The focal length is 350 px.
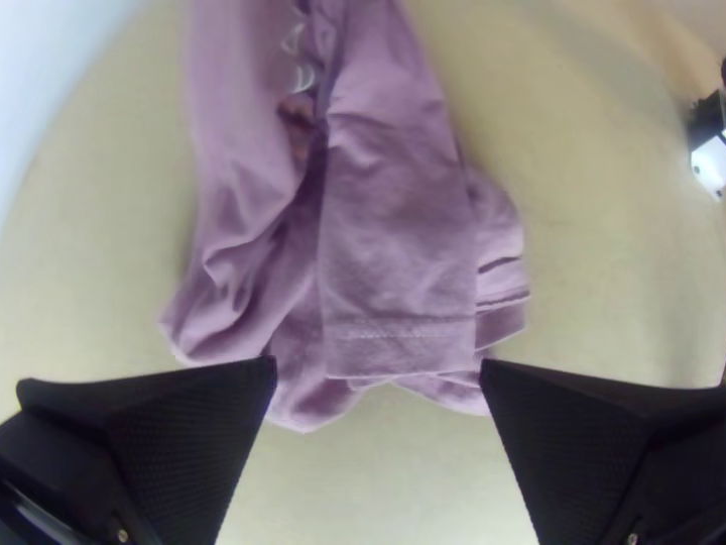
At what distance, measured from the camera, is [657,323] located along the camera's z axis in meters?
0.188

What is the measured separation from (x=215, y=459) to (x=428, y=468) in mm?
161

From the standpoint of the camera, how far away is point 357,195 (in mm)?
144

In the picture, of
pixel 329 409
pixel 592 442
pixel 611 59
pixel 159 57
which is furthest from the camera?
pixel 159 57

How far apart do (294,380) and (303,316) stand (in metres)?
0.030

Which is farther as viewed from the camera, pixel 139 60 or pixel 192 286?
pixel 139 60

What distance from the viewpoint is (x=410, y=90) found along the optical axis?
0.151 meters

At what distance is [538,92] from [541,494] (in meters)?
0.269

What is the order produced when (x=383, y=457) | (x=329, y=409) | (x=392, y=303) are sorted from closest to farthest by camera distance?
(x=392, y=303)
(x=329, y=409)
(x=383, y=457)

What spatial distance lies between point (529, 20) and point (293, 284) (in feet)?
1.035

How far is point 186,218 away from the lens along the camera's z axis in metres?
0.224

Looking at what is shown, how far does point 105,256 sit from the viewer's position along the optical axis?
22.6cm

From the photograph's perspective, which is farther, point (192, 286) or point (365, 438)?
point (365, 438)

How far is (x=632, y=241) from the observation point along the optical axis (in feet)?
0.654

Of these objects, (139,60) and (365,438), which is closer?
(365,438)

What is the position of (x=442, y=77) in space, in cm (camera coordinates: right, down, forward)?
(5.8, -14.7, 22.8)

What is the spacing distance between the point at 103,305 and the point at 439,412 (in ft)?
0.856

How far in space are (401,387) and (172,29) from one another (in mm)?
404

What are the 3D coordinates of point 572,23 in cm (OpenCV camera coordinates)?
(20.5, -25.2, 23.3)

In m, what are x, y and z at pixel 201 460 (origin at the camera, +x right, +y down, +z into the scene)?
(-0.036, 0.041, 0.063)

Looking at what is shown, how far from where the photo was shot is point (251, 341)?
0.510 ft

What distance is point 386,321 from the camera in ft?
0.427

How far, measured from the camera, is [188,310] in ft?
0.533
